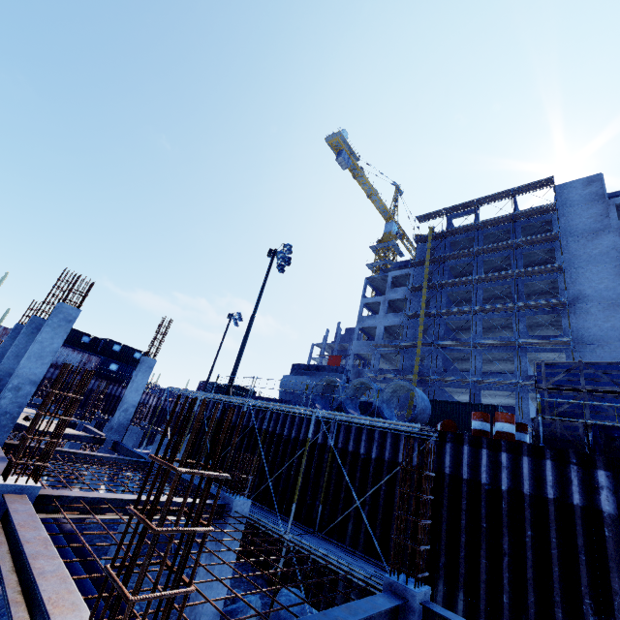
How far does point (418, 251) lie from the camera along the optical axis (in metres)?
44.6

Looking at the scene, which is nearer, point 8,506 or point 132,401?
point 8,506

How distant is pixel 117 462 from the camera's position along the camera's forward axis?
10523 millimetres

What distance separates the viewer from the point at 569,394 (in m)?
9.16

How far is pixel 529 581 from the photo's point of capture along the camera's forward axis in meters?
7.36

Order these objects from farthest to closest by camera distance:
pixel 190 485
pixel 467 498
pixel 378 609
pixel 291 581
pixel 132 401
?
pixel 132 401
pixel 291 581
pixel 467 498
pixel 378 609
pixel 190 485

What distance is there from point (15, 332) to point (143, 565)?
20.1 metres

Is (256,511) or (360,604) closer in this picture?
(360,604)

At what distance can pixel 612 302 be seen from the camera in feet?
92.0

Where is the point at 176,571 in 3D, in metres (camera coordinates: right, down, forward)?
(-1.01, 1.98, 2.35)

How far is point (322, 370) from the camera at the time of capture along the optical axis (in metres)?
19.8

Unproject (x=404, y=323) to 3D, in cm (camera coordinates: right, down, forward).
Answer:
(1237, 171, 4059)

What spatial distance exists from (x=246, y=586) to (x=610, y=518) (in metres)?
11.0

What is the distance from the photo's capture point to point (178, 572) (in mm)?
2354

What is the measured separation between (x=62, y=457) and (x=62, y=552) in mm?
2819

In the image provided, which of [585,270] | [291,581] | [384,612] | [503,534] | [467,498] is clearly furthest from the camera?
[585,270]

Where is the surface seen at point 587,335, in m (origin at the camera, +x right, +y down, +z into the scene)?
(25.15, 2.33, 28.09)

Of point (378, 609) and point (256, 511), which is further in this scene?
point (256, 511)

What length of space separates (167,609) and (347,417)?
9.65 meters

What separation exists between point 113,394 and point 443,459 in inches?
1524

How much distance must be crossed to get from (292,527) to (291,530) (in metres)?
0.38

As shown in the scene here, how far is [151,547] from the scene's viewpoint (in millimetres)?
2227

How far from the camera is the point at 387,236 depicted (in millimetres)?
65500
